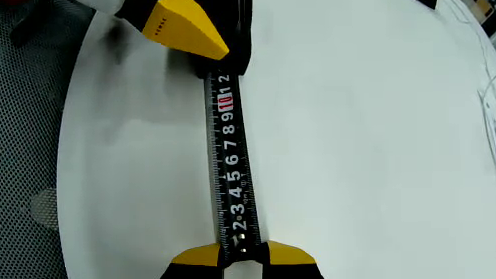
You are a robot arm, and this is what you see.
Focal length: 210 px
the black tape measure located at (231, 177) aperture needed: 1 inch
camera-to-black tape measure located at (231, 177) distance: 5 inches
